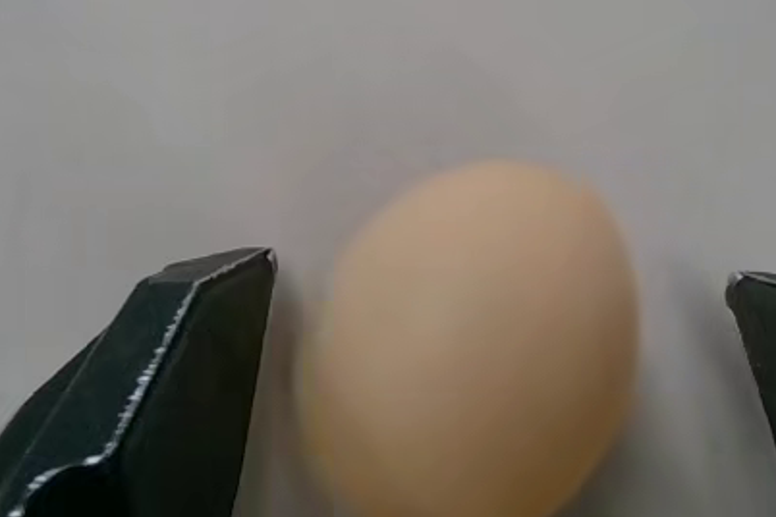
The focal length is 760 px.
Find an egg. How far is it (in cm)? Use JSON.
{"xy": [468, 365], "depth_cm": 7.9}
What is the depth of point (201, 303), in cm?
7.3
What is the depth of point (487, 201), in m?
0.090
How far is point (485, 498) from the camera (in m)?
0.081
